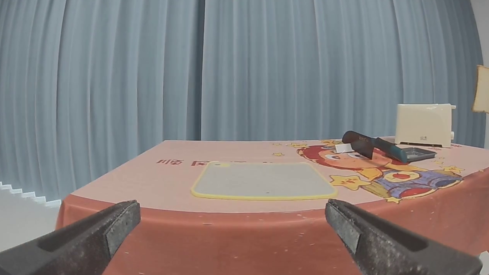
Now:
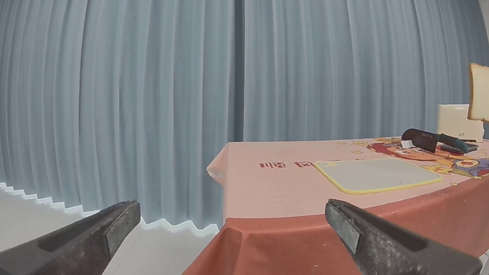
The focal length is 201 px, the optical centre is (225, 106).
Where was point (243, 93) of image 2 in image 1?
[201, 93]
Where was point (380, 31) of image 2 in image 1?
[351, 29]
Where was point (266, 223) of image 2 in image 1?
[88, 202]
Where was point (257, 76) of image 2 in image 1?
[216, 76]
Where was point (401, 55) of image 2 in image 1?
[375, 53]
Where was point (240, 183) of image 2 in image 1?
[118, 173]
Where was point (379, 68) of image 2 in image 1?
[349, 66]
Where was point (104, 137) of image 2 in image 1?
[78, 134]
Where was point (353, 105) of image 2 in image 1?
[319, 105]
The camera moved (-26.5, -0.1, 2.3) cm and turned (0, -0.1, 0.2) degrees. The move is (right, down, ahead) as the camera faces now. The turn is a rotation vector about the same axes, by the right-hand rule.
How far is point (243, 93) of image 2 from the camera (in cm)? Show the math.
Match in image 1: (201, 93)
Lens distortion: small
Without the rotation = (201, 93) rotated by (0, 0.1, -0.2) degrees = (201, 93)
Disparity in x = 201 - 243 = -42 px
Pixels from centre = 201 - 225 = -24 px
Depth = (focal length * move right - pixels from centre * move ahead) / disparity = (201 * (-26.5) - (-24) * 2.3) / (-42) = (-5326.5 - (-55.2)) / (-42) = -5271.3 / (-42) = 125.5 cm
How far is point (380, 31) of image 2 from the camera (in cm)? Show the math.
Match in image 1: (351, 29)
Lens distortion: too large to triangulate
Estimated depth ≈ 130.0 cm
